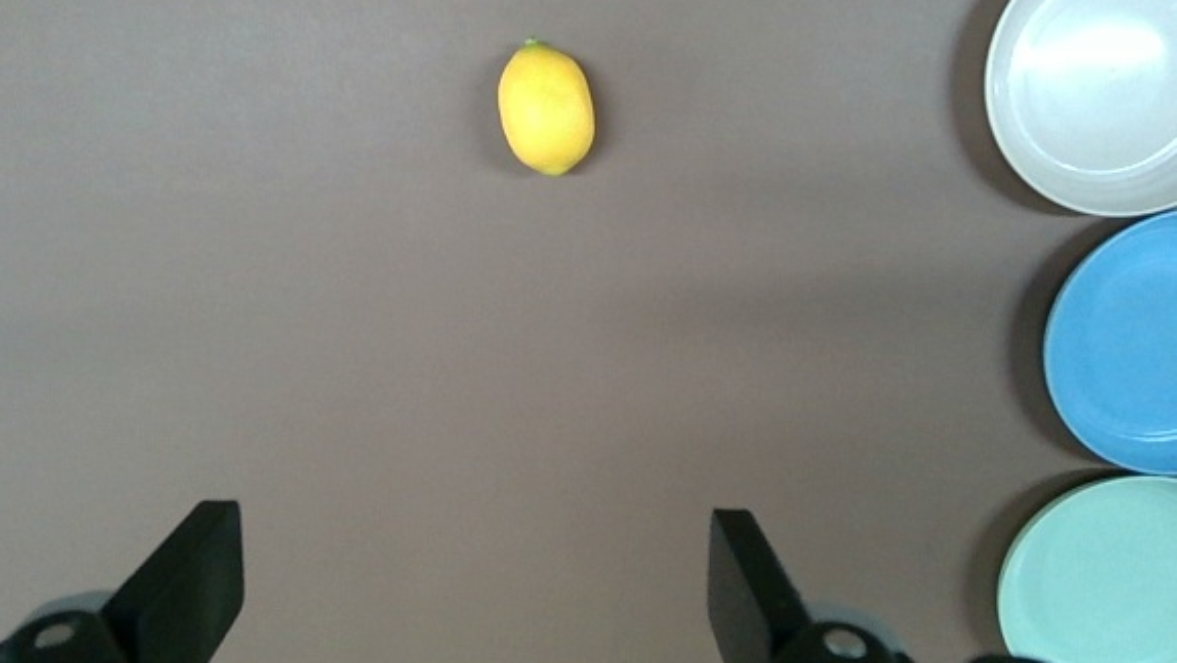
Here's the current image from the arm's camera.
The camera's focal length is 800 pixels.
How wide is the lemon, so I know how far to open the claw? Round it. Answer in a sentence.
The estimated width of the lemon is 6 centimeters.

